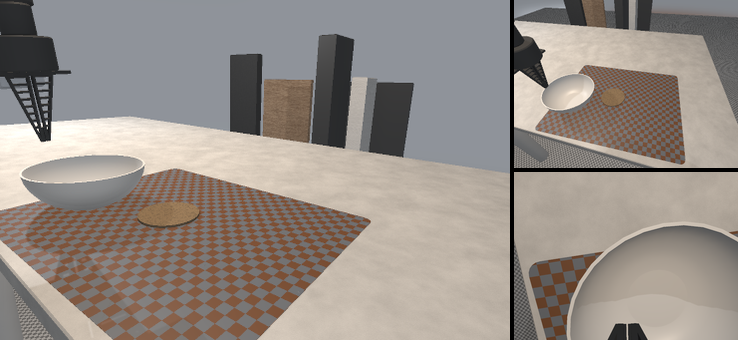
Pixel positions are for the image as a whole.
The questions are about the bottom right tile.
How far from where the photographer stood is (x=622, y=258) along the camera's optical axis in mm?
177

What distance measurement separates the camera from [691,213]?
0.647 feet

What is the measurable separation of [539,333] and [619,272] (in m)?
0.13

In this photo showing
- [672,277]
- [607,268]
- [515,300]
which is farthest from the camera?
[515,300]

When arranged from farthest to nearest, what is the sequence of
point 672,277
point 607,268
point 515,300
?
point 515,300 → point 672,277 → point 607,268

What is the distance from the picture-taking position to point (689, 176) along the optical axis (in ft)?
0.62

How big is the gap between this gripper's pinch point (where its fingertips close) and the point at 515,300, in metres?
1.18

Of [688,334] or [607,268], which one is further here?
[688,334]

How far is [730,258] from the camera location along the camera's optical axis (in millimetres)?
166

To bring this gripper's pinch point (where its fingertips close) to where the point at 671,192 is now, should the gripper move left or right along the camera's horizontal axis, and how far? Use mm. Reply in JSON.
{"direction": "right", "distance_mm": 52}

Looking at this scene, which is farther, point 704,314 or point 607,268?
point 704,314

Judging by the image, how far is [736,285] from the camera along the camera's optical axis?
0.593 ft

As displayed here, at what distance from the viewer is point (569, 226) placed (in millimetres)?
189

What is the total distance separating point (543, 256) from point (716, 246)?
189 mm

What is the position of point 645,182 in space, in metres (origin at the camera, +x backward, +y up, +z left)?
(-0.186, 0.083, -0.022)

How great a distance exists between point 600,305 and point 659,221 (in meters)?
0.12

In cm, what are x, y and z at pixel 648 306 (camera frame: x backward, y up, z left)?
(-21.2, -6.4, -2.9)

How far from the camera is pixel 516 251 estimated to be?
96.8cm

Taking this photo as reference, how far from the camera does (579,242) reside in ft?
0.63

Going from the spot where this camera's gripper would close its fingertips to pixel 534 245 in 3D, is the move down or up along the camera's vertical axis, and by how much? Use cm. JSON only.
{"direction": "up", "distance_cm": 5.5}

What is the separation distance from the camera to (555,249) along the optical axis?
192 millimetres

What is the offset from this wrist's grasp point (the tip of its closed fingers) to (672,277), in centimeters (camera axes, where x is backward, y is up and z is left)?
(-11.1, 1.5, -5.8)

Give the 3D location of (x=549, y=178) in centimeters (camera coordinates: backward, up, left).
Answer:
(-17.7, 8.3, 8.2)

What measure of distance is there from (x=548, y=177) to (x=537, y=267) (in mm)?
102

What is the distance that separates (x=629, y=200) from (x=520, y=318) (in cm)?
118.7

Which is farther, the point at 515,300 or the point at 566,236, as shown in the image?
the point at 515,300

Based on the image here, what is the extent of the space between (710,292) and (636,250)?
0.11m
